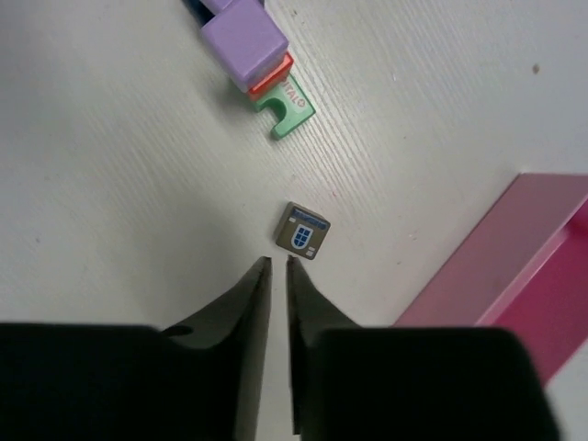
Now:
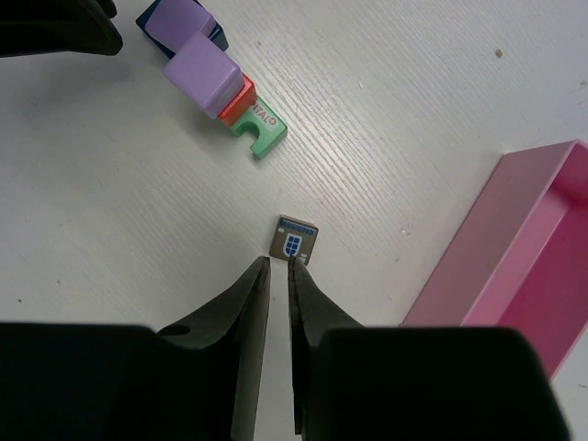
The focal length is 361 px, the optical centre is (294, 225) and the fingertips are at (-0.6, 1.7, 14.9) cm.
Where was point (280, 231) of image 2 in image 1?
[291, 220]
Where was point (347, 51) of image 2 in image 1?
[386, 39]
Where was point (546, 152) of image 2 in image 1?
[562, 180]
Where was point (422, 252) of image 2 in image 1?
[424, 258]
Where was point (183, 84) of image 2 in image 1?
[221, 50]
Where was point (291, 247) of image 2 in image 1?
[300, 239]
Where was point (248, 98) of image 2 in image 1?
[282, 75]
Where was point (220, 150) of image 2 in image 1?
[235, 123]
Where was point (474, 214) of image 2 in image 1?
[481, 229]
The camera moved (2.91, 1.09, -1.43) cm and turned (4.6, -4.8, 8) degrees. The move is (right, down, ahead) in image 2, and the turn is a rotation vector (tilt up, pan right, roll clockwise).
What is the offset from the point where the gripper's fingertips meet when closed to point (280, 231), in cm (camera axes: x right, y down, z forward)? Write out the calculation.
Same point in image 1: (291, 220)
Lens distortion: small
Without the rotation = (291, 220) rotated by (-4.6, 4.8, -8) degrees = (323, 247)
Shift in x = 323 − 280 = 43 px
Pixels from centre = 323 − 294 = 29 px
Depth = (focal length × move right − pixels from centre × move ahead) ÷ shift = (361 × 2.91 − 29 × (-1.43)) ÷ 43 = (1050.51 − (-41.47)) ÷ 43 = 1091.98 ÷ 43 = 25.4 cm
Right of the camera = (x − centre x) × depth ÷ focal length = (280 − 294) × 25.4 ÷ 361 = -1.0 cm
Down from the camera = (y − centre y) × depth ÷ focal length = (231 − 225) × 25.4 ÷ 361 = 0.4 cm
From the fingertips = (right, down, depth) − fingertips = (-1.0, 0.4, 25.4) − (-0.6, 1.7, 14.9) = (-0.4, -1.3, 10.5) cm
Between the fingers? no
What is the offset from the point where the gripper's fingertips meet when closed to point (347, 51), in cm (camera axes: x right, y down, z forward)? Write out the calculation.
Same point in image 1: (386, 39)
Lens distortion: small
Without the rotation = (386, 39) rotated by (-4.6, 4.8, -8) degrees = (390, 58)
Shift in x = 390 − 347 = 43 px
Pixels from centre = 390 − 294 = 96 px
Depth = (focal length × move right − pixels from centre × move ahead) ÷ shift = (361 × 2.91 − 96 × (-1.43)) ÷ 43 = (1050.51 − (-137.28)) ÷ 43 = 1187.79 ÷ 43 = 27.6 cm
Right of the camera ≈ 4.1 cm
Down from the camera ≈ -13.5 cm
From the fingertips = (right, down, depth) − fingertips = (4.1, -13.5, 27.6) − (-0.6, 1.7, 14.9) = (4.7, -15.2, 12.7) cm
Between the fingers? no
